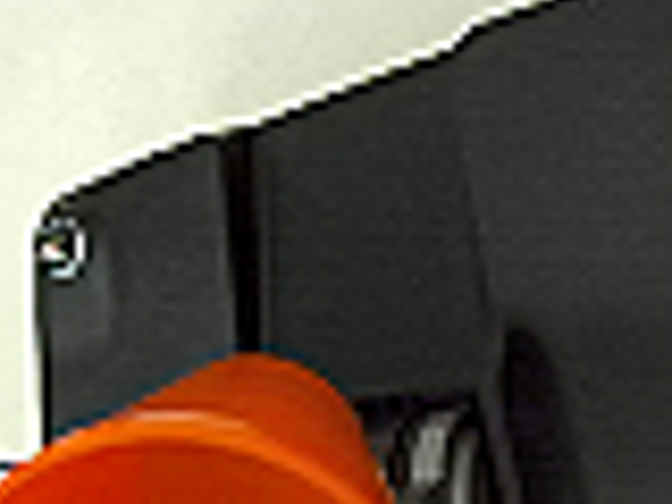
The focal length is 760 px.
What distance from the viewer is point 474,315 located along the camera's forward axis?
0.482 metres

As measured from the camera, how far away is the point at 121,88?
3.089ft

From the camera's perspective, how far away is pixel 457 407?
412 mm

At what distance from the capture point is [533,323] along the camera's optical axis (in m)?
0.437

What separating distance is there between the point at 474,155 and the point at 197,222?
0.233m

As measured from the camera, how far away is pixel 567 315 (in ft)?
1.413

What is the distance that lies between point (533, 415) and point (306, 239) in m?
0.228

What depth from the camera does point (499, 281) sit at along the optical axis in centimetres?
44.9

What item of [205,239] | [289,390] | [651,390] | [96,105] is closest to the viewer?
[289,390]

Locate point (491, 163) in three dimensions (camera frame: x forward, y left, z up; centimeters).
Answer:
(46.2, -9.2, 5.3)

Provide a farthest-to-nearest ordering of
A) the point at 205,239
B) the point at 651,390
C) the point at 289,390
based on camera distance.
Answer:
the point at 205,239 > the point at 651,390 > the point at 289,390

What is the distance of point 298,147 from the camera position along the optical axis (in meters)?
0.609

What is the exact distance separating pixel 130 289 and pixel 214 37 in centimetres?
40.5

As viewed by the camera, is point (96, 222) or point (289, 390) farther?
point (96, 222)

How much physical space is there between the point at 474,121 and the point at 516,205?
60 millimetres

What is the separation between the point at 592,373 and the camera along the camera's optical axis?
42.1 centimetres

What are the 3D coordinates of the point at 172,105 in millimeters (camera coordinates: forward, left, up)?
(914, 199, 179)

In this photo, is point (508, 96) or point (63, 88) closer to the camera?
point (508, 96)

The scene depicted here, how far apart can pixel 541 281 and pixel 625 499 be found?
12.3 centimetres

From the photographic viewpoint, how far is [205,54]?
90.6cm

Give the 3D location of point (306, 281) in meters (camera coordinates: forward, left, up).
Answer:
(0.575, 0.023, -0.023)

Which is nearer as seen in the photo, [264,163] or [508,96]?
[508,96]

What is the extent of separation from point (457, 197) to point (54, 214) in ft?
1.199
